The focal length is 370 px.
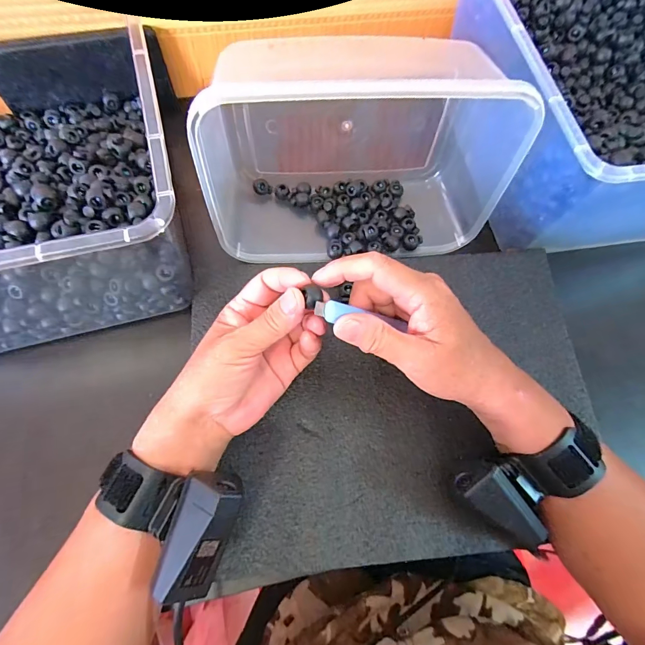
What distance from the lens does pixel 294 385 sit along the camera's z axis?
31.0 centimetres

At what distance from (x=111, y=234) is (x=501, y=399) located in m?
0.250

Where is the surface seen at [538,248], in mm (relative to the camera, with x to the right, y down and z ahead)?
(209, -72, 356)

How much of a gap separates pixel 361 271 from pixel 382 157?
19.8cm

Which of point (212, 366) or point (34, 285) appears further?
point (34, 285)

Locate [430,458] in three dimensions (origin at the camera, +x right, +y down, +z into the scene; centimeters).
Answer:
(8.6, 10.9, 29.5)

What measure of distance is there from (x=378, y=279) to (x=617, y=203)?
21.7cm

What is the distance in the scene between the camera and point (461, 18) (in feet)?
1.222

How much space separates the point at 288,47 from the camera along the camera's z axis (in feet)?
0.859

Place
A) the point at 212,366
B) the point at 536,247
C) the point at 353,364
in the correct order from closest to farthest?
the point at 212,366
the point at 353,364
the point at 536,247

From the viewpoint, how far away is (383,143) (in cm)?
35.3

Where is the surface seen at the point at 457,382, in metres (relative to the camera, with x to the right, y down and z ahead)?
(0.084, 0.037, 0.228)

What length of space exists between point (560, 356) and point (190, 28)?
48.3 cm

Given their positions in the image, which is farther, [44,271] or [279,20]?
[279,20]

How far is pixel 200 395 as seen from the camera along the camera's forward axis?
23.3cm

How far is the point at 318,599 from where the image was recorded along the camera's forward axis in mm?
392

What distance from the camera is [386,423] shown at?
30.2 cm

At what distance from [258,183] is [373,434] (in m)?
0.267

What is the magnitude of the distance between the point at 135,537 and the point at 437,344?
0.715 feet

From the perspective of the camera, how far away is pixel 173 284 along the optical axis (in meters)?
0.293

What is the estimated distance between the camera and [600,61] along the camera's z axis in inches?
14.11

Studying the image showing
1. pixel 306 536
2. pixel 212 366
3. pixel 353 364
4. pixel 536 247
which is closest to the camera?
pixel 212 366

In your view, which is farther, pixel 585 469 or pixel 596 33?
pixel 596 33
